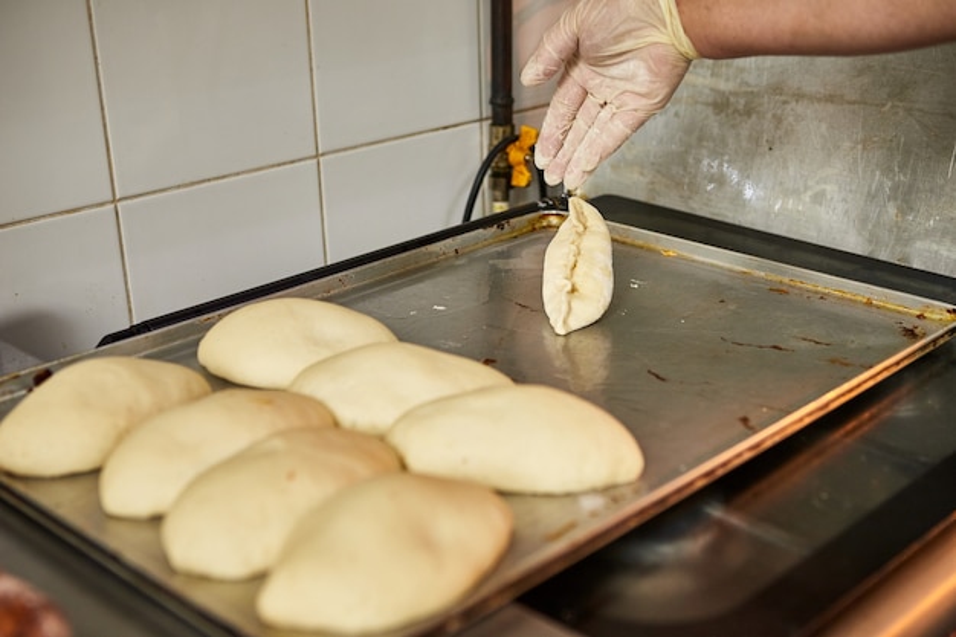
(1) If I'm looking through this camera, how far away is the flour dusted dough near <518, 440>? A rough figure will do. Tell me briefly.
Solution: Estimated at 39 in.
(2) Give the true size of the flour dusted dough near <518, 440> along its longest axis. A rough figure will do. Tell me briefly.
Solution: 6 in or so.
